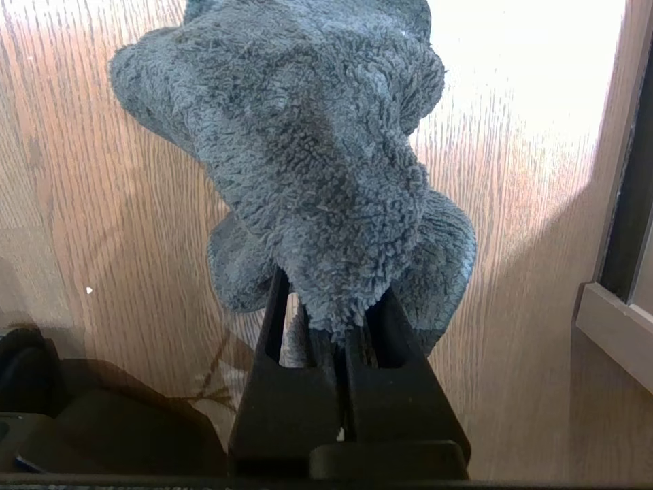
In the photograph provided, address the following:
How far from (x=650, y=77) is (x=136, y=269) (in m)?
0.566

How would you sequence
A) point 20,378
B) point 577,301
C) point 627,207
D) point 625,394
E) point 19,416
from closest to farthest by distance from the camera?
point 19,416 < point 20,378 < point 627,207 < point 577,301 < point 625,394

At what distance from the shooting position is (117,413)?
46.7 centimetres

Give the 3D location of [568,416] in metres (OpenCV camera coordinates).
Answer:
(0.339, 0.240, 0.639)

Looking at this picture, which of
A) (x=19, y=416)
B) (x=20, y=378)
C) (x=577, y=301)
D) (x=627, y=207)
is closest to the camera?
(x=19, y=416)

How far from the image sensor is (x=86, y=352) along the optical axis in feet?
1.673

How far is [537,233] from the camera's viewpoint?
20.50 inches

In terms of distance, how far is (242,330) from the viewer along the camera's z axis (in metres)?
0.519

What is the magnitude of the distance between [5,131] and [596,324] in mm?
677

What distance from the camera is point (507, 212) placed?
0.506 metres

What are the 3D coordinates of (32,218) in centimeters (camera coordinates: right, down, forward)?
(-32.0, -3.0, 44.2)

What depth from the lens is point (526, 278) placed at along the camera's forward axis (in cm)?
54.2

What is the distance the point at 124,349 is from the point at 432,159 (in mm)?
423

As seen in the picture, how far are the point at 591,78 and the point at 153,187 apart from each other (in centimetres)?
46.4

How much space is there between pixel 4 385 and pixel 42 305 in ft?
0.343

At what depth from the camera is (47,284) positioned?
0.472m

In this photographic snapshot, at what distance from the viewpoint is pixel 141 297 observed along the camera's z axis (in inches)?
19.29

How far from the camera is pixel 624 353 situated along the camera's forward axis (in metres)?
0.483

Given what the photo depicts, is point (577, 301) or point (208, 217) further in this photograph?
point (577, 301)

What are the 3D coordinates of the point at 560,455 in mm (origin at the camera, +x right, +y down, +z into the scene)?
(344, 310, 669)

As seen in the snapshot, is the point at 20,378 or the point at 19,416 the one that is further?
the point at 20,378

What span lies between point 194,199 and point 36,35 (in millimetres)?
211
